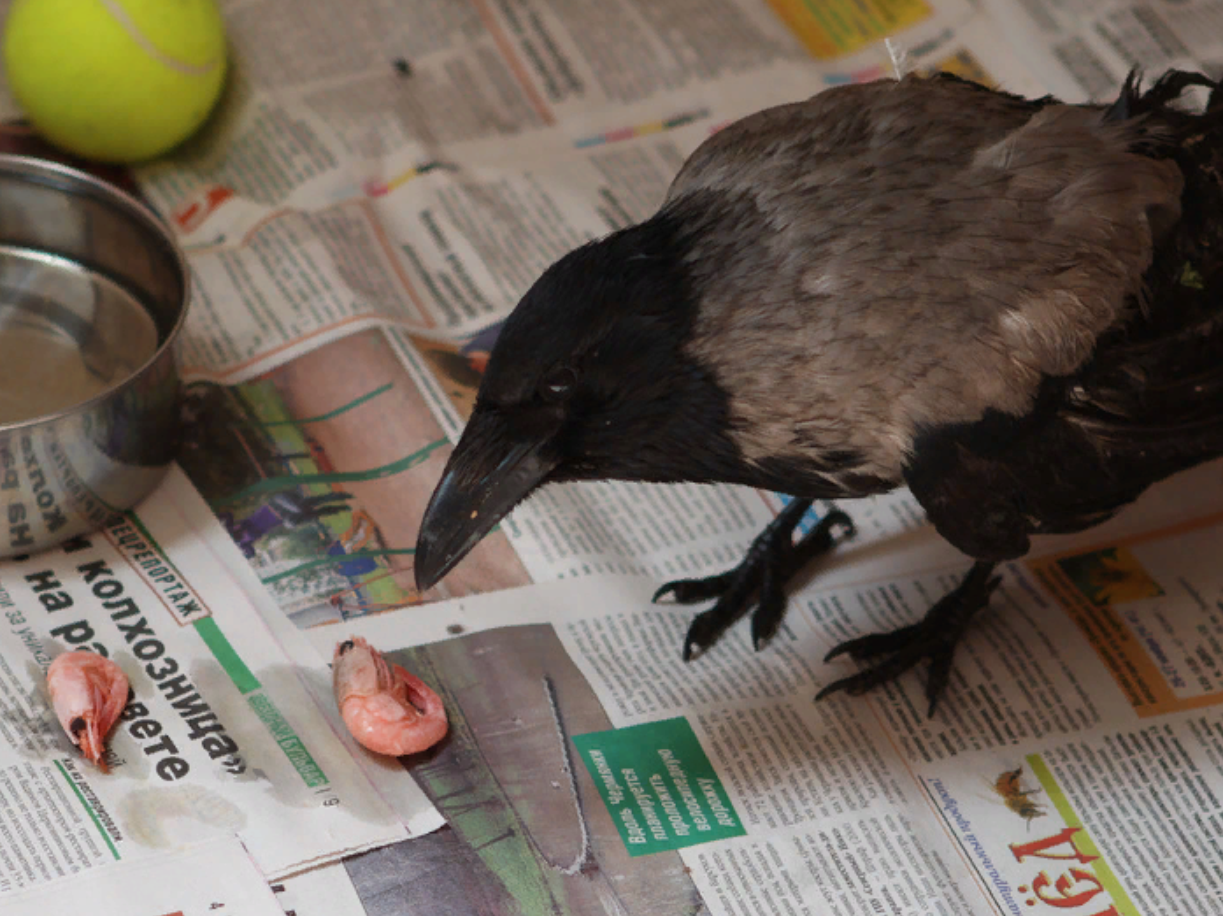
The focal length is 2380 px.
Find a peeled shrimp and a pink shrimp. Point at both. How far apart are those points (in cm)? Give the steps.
Peeled shrimp: pixel (385, 702), depth ≈ 65.2 cm
Pink shrimp: pixel (86, 699), depth ≈ 64.5 cm
Offset across the image ≈ 8.1 cm
Depth offset = 65.2 - 64.5 = 0.7 cm
Distance = sqrt(offset across the image^2 + depth offset^2) = sqrt(8.1^2 + 0.7^2) = 8.1 cm
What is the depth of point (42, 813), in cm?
63.1
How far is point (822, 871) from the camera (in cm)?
65.0
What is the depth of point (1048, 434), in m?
0.631
